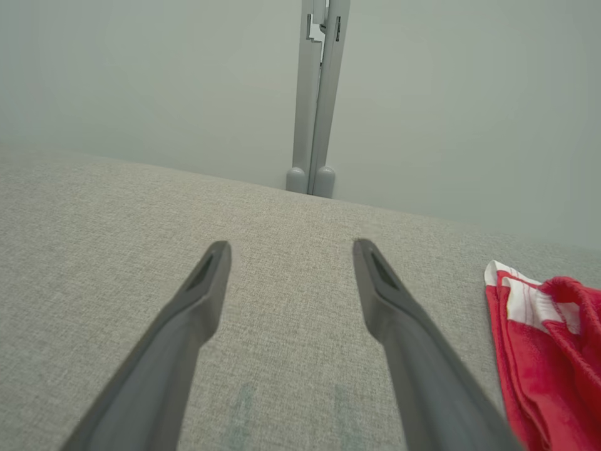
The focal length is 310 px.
If you measured straight from the grey metal post at (317, 94) to point (193, 218) with a ruler, what would you get?
Answer:
~373mm
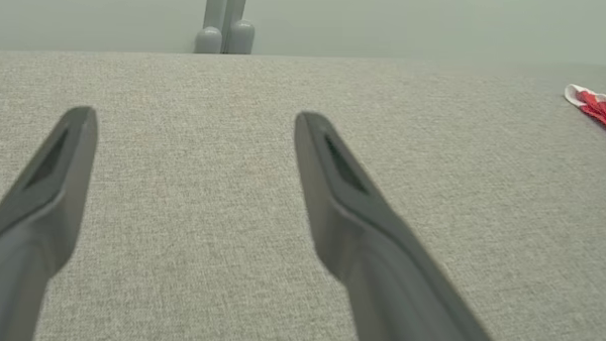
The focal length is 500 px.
If you measured straight from point (55, 338) to point (217, 202) with a ruler, what would you get?
Answer:
~100mm
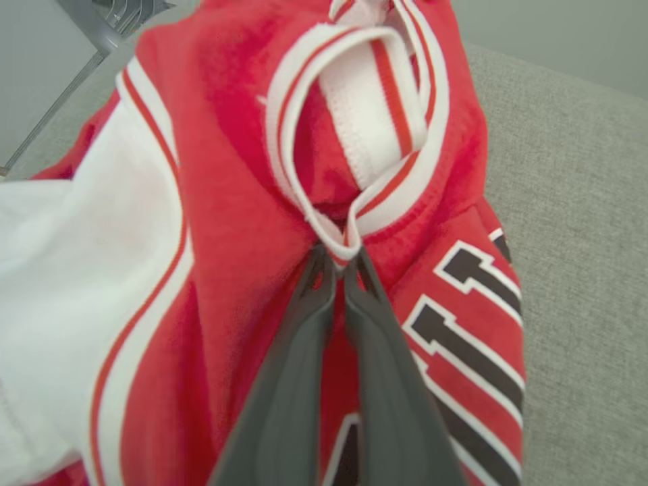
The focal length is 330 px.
If you measured straight from point (546, 442) to point (526, 127) with a ruler, what would you get?
Answer:
~118mm
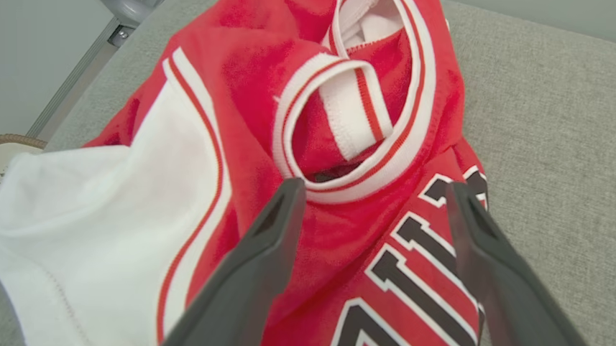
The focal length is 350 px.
If you measured straight from point (520, 126) to point (259, 19) with a ruler, what would you get?
Answer:
~126mm
